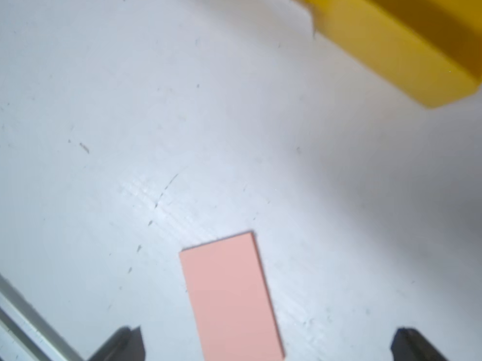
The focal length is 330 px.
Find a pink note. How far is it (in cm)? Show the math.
Location: (235, 320)
Endpoints: (194, 314), (268, 296)
Size in pixels = sqrt((268 - 194)^2 + (314 - 296)^2) = 76 px
Real size ≈ 5.1 cm
Distance from the camera = focal length * real size / size in pixels = 330 * 5.1 / 76 = 22.1 cm
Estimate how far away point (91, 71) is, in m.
0.230
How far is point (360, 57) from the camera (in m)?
0.186
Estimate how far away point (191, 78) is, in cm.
21.4
